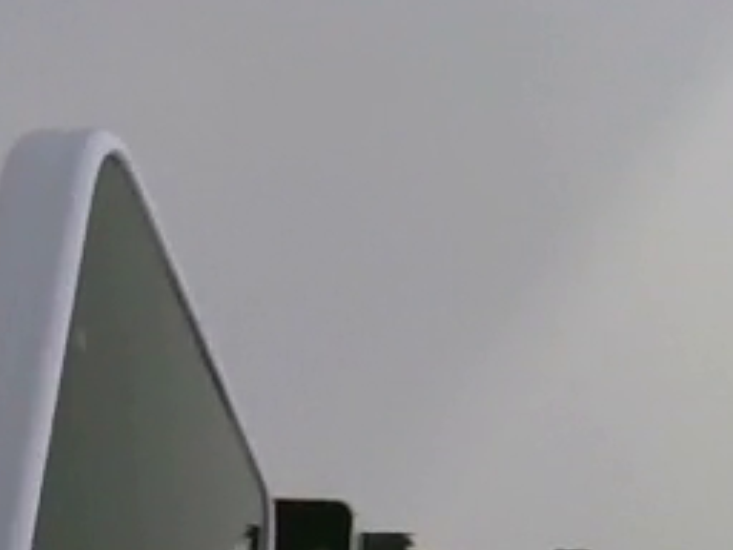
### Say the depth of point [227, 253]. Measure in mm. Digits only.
759

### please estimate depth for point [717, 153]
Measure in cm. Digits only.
81.8

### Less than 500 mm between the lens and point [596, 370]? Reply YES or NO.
NO

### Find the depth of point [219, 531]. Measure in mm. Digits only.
236

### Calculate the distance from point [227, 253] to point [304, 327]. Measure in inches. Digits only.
2.8

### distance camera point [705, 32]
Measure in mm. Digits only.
826

